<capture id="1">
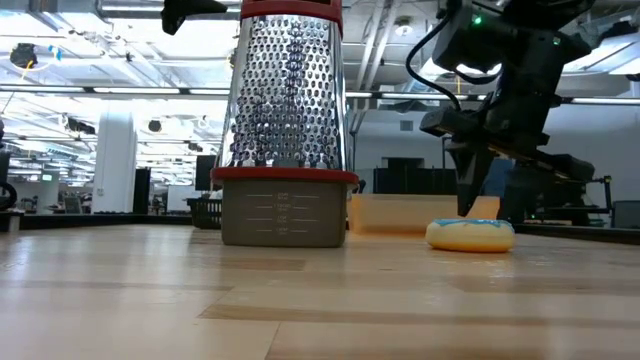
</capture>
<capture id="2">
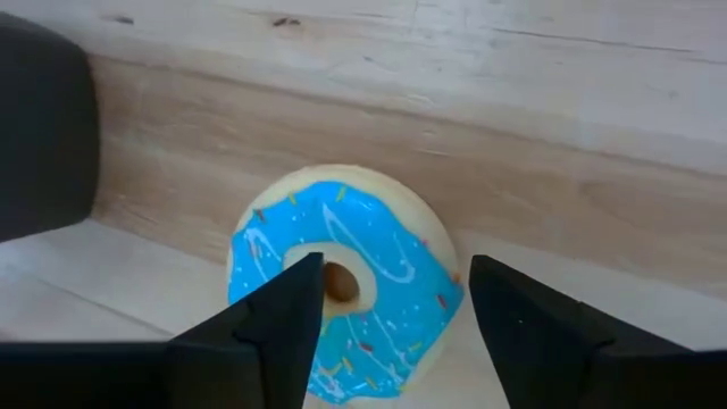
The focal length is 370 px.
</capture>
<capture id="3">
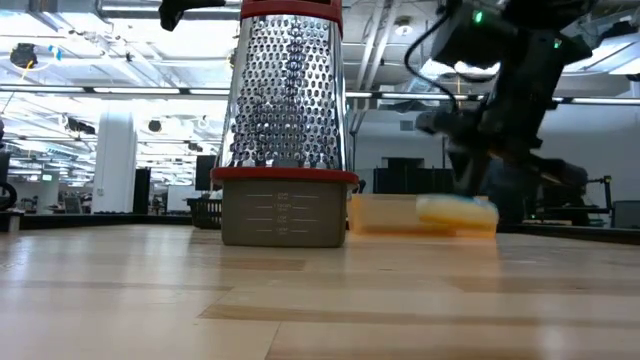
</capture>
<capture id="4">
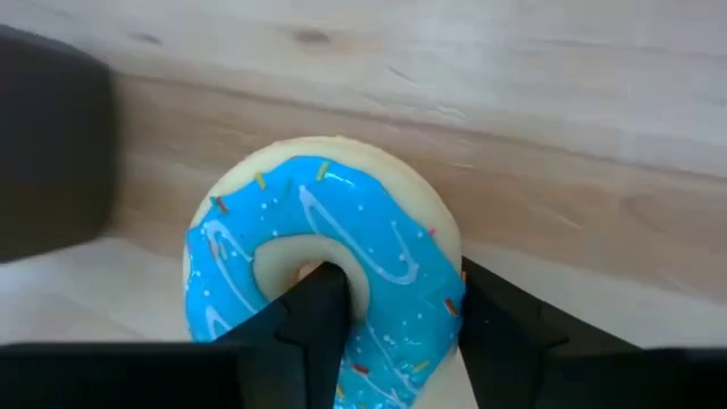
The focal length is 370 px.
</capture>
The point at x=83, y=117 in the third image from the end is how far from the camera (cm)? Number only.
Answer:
16.3
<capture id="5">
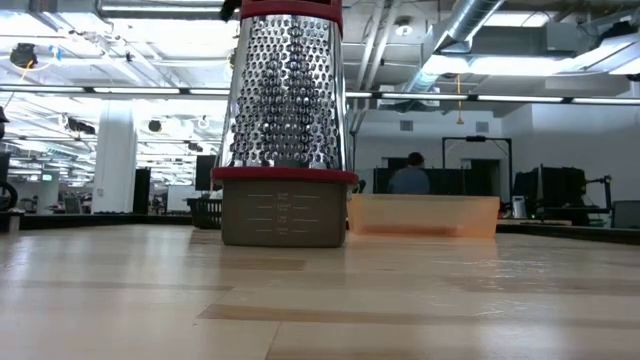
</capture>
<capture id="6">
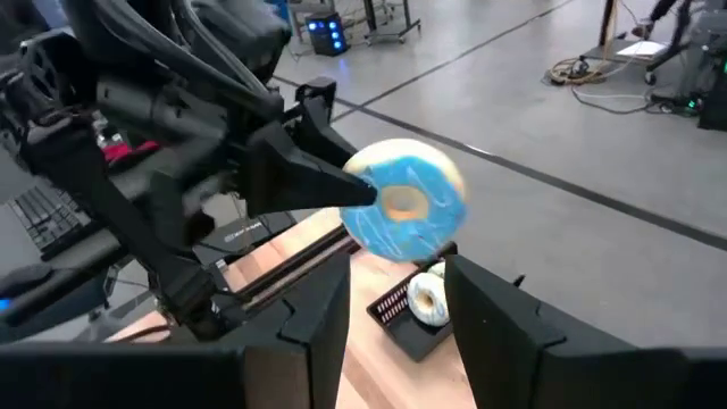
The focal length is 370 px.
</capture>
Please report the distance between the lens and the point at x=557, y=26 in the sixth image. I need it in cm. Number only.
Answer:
400.9
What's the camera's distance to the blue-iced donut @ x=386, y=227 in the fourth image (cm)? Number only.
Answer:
8.5
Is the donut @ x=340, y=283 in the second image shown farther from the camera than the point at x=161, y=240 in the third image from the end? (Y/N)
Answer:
N.
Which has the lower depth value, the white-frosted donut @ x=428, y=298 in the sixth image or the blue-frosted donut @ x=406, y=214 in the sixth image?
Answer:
blue-frosted donut
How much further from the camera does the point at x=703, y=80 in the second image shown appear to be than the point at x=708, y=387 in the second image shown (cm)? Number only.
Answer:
6.6
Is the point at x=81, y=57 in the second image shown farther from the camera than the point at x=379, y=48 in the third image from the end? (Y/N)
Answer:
Y.
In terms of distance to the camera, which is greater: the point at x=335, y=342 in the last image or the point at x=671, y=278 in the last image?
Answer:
point at x=671, y=278 in the last image
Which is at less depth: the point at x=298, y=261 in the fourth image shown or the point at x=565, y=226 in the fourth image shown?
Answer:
point at x=298, y=261 in the fourth image shown
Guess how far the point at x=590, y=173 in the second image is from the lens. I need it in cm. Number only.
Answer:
11.9
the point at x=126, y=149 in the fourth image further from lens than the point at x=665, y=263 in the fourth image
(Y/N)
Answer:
Y.
